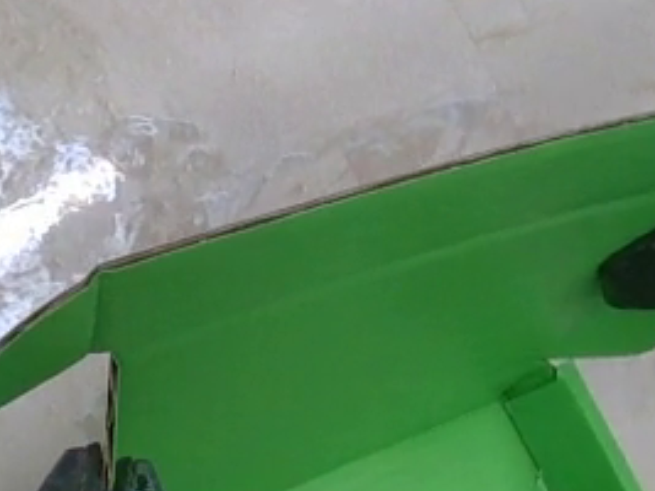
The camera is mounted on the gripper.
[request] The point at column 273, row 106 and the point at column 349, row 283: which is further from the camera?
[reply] The point at column 273, row 106.
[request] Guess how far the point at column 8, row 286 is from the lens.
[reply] Roughly 9.7 inches.
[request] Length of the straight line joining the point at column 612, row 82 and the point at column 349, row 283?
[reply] I get 10.6 inches.
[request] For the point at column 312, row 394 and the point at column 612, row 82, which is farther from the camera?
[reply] The point at column 612, row 82 is further.
